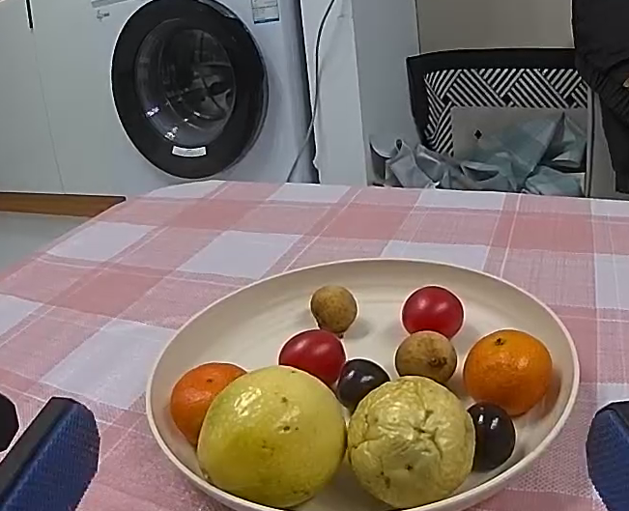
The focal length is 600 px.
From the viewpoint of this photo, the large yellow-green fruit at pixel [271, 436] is 7.6 in away.
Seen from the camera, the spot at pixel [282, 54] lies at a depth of 52.0 in.
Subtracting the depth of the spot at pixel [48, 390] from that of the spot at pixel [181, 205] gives 10.6 in.
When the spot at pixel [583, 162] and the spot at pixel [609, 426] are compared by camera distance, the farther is the spot at pixel [583, 162].
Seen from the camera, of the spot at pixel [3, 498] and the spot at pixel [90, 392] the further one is the spot at pixel [90, 392].
